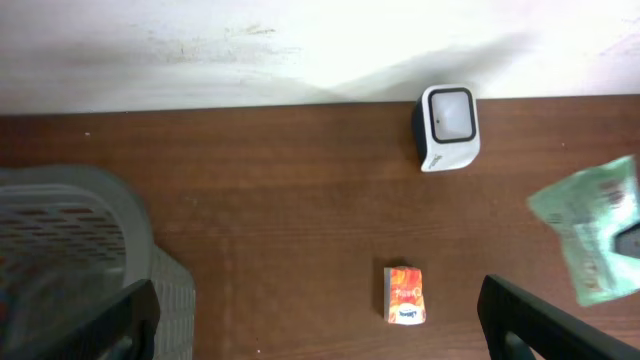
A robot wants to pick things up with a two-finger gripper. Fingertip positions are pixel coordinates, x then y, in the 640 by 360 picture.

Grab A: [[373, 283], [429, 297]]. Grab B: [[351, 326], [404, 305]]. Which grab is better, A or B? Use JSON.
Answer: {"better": "A", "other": "finger_hits_object"}

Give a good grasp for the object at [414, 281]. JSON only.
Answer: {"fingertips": [[376, 294], [425, 295]]}

